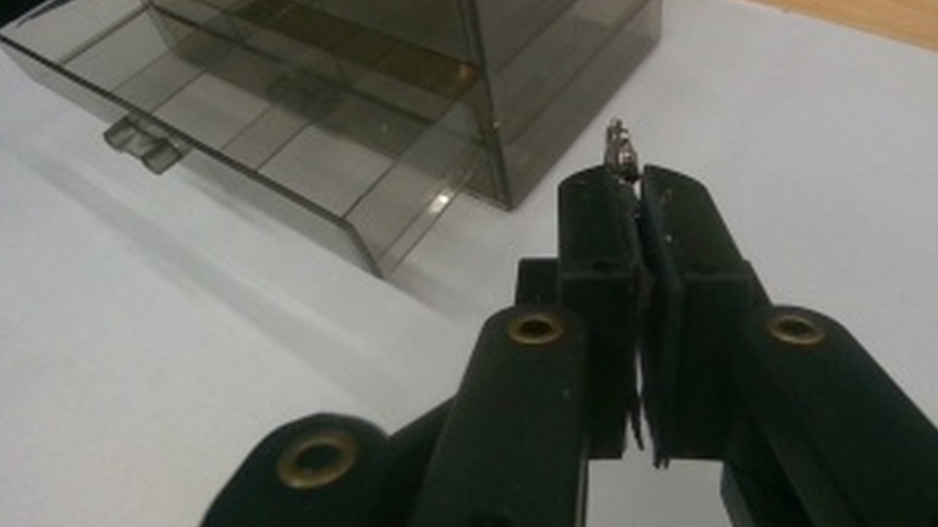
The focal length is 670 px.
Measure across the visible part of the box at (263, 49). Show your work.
Physical span ~ 28.2 cm
Edges: (7, 49), (648, 49)
Apparent span = 648 - 7 = 641 px
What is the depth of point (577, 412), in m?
0.061
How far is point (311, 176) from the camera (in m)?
0.297
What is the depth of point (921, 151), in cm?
28.0
